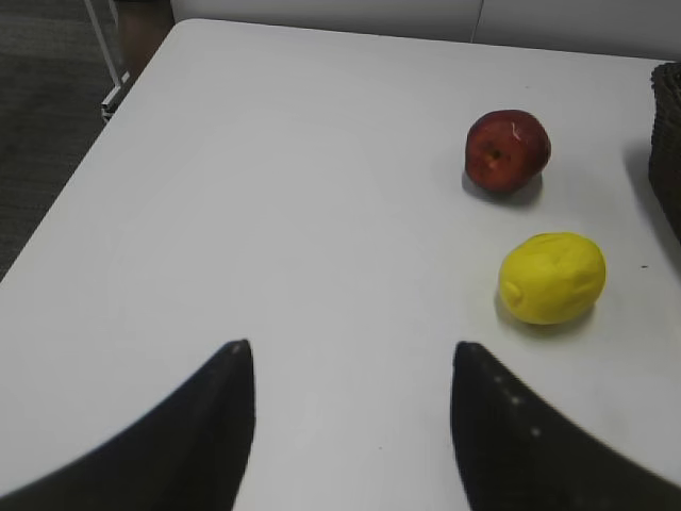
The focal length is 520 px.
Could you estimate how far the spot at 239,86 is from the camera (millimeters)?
553 millimeters or so.
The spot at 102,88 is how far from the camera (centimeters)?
I'd say 176.6 centimeters.
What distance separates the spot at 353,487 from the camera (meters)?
0.306 meters.
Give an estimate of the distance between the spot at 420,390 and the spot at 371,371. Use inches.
Just about 1.3 inches.
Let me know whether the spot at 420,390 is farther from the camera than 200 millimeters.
Yep.
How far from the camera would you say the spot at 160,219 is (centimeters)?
Roughly 43.4 centimeters from the viewpoint.
